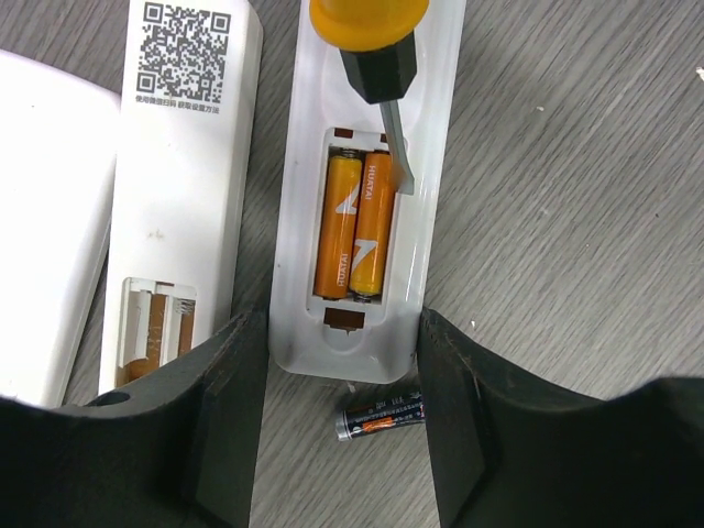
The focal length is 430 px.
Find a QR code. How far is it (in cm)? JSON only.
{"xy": [184, 44], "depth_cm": 12.4}
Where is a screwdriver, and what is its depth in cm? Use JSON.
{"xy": [370, 30], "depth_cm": 6.5}
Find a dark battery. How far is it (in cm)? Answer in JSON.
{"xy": [399, 411], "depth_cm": 15.0}
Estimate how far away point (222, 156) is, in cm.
12.8
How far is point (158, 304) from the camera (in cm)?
13.7
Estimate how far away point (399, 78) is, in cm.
7.8
